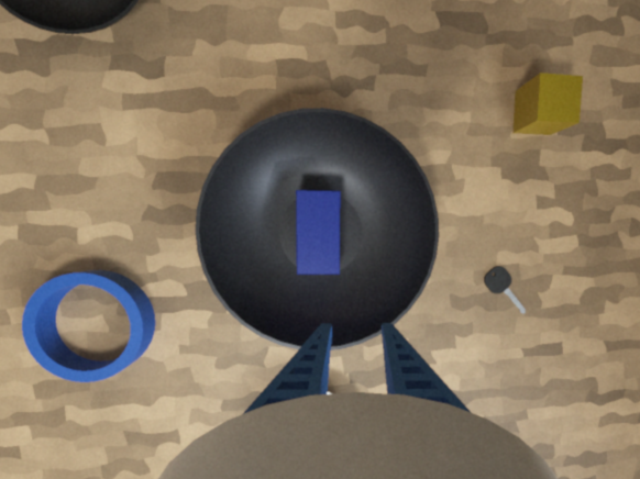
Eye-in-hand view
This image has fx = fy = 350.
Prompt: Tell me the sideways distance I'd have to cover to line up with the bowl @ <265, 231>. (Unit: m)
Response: Left: 0.085 m

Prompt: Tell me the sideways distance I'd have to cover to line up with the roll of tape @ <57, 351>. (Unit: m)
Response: Left: 0.265 m

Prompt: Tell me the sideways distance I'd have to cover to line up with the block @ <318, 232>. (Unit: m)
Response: Left: 0.033 m

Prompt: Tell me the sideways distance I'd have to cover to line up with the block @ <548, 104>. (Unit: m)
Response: Right: 0.169 m

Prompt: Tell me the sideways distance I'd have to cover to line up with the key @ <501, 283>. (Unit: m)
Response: Right: 0.149 m

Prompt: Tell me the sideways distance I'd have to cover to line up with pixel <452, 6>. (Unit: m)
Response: Right: 0.091 m

